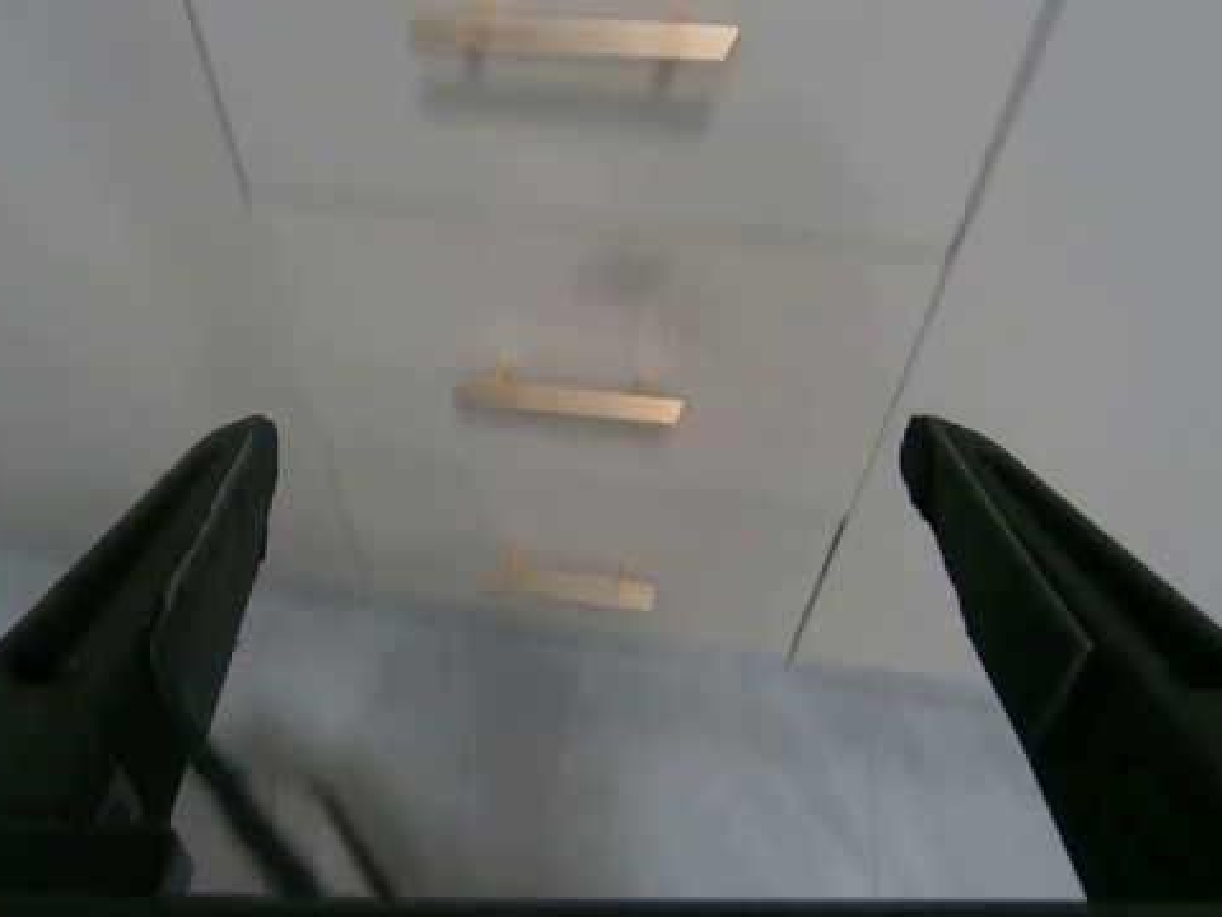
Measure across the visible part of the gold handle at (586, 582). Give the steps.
Real span ≈ 13.3 cm
Edge pixels: (500, 572), (652, 590)
Span in the image = √((652 − 500)² + (590 − 572)²) = 153 px
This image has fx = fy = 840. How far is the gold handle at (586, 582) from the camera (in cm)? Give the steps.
Distance = focal length × real span / span in the image = 840 × 13.3 / 153 = 73.0 cm
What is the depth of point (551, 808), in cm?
82.3
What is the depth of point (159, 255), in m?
0.560
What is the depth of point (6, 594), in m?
0.970
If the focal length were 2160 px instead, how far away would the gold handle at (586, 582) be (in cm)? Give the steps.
Distance = focal length × real span / span in the image = 2160 × 13.3 / 153 = 187.8 cm
